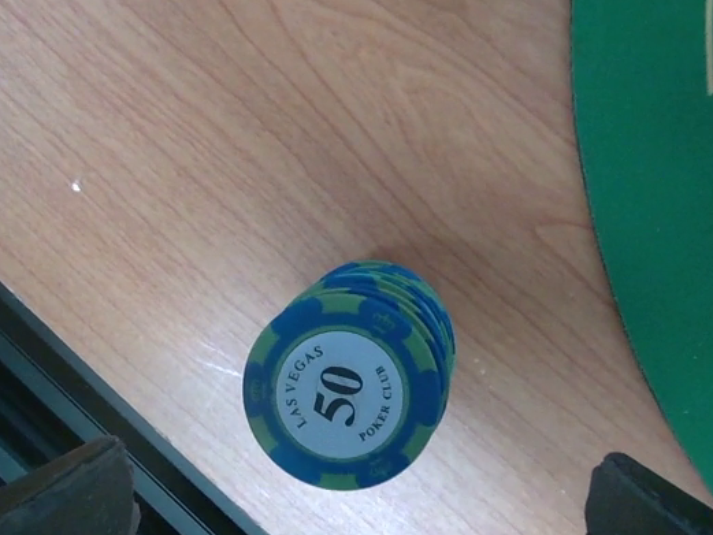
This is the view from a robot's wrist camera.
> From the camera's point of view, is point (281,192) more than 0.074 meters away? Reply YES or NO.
YES
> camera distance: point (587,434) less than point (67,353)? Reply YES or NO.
YES
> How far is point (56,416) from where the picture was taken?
0.179 meters
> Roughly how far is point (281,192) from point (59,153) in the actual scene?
0.072 meters
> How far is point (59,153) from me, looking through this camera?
0.167 meters
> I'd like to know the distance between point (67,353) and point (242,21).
0.121 meters
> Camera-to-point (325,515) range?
0.162 meters
